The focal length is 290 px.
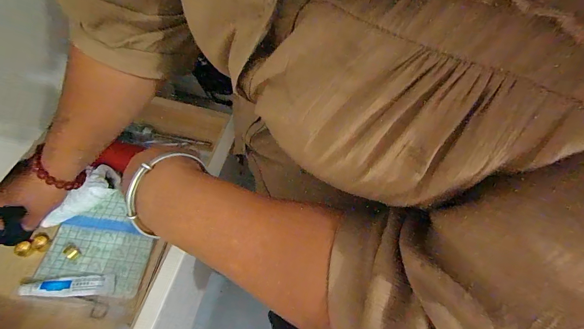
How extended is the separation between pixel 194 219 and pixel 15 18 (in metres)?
0.310

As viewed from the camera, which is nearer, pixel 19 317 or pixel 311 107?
pixel 311 107

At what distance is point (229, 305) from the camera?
1.756ft

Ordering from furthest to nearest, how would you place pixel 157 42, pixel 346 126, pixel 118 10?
pixel 157 42
pixel 118 10
pixel 346 126

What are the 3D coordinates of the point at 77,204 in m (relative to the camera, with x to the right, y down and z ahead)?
(-0.288, 0.054, 0.396)

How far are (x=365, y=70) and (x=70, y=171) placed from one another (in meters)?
0.376

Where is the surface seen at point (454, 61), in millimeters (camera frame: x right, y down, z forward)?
(50, -31, 90)

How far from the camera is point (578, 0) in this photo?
6.4cm

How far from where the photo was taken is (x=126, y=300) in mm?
374

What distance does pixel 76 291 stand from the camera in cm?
37.0

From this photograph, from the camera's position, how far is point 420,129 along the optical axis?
0.342 ft

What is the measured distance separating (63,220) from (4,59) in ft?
0.691

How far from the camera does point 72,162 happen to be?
338mm

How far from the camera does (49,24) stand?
0.334 meters

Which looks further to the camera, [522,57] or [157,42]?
[157,42]

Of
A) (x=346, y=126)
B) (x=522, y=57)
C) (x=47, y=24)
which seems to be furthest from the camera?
(x=47, y=24)

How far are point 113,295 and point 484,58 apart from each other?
0.451 meters

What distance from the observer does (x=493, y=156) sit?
92 millimetres

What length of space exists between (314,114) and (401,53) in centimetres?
4.5

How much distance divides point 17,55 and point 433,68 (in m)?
0.408

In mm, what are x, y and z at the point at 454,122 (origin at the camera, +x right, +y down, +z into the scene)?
(53, -14, 96)

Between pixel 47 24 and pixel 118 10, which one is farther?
pixel 47 24

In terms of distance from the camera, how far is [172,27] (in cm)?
26.5
